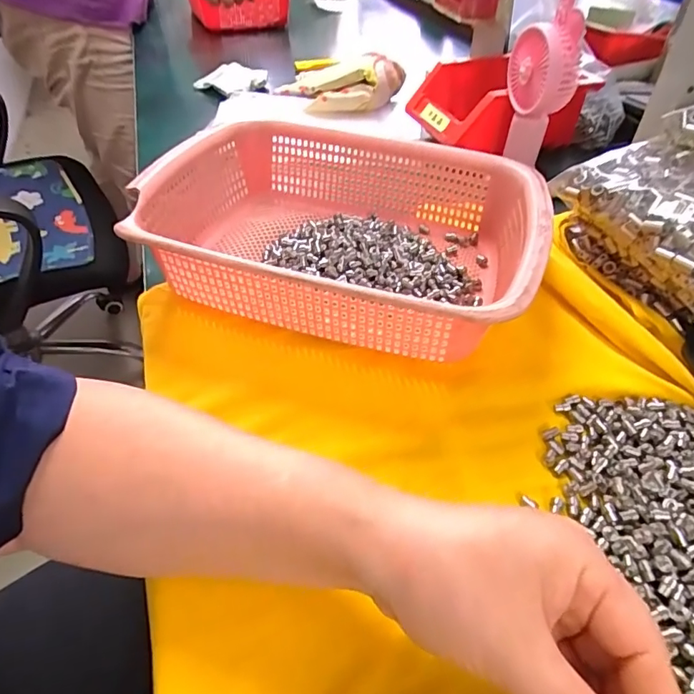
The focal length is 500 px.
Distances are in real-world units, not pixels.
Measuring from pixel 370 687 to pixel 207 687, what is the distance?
0.073m

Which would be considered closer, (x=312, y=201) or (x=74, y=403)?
(x=74, y=403)

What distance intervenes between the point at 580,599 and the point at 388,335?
19.2 cm

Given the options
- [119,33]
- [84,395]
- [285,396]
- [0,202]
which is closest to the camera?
[84,395]

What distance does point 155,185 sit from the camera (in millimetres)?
382

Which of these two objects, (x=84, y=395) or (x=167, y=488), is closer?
(x=167, y=488)

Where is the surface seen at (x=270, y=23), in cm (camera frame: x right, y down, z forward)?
(-15.1, -64.0, 98.0)

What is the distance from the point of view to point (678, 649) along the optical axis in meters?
0.229

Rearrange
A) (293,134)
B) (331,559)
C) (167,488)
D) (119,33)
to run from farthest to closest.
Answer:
(119,33) → (293,134) → (167,488) → (331,559)

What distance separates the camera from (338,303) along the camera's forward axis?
31.8 cm

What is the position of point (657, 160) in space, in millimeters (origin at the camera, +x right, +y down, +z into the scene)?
(227, -136, 362)

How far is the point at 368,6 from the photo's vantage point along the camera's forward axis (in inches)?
47.68

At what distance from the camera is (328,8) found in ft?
3.875

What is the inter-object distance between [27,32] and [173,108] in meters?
0.373

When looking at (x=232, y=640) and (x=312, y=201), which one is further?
(x=312, y=201)

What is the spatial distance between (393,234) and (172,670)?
13.36 inches

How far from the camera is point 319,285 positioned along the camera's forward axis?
296 millimetres

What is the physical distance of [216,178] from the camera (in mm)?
446

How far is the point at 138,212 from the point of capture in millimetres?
351

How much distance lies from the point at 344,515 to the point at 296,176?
376mm

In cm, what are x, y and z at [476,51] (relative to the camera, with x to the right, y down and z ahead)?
(16.6, -37.7, 63.2)

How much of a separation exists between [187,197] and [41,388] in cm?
24.1

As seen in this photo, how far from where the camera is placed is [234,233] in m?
0.449
